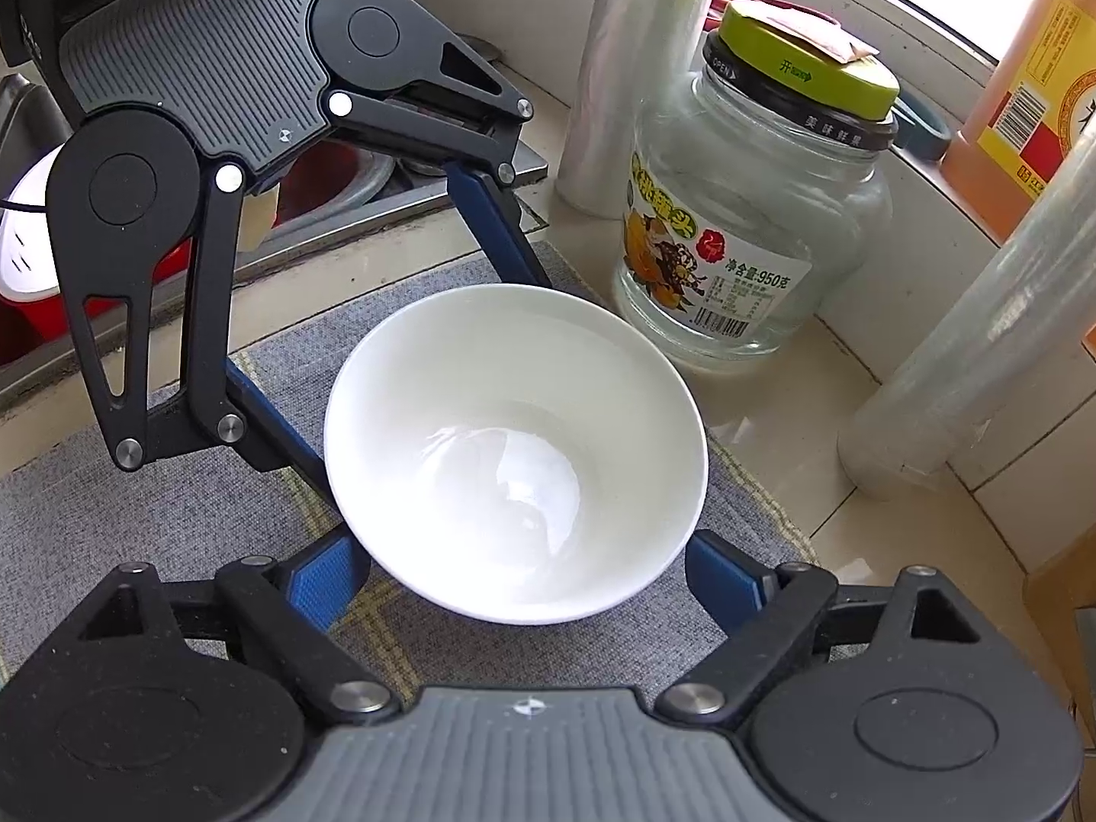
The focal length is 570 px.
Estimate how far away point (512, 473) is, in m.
0.18
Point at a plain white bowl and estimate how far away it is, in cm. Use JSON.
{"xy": [516, 454], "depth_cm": 18.1}
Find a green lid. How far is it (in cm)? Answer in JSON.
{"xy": [863, 89], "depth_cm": 14.3}
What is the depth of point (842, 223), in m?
0.18
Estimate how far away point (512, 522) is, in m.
0.17
